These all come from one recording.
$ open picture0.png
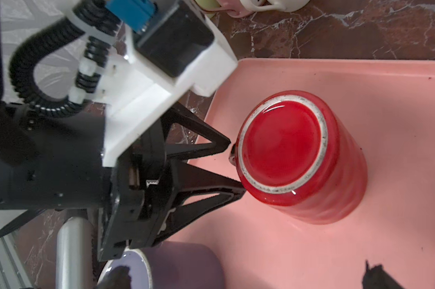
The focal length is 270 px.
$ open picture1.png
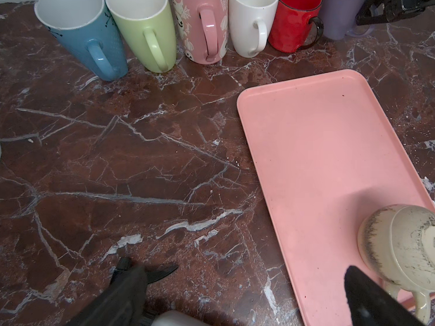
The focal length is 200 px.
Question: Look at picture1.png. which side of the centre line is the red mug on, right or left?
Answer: right

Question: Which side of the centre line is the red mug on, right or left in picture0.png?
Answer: right

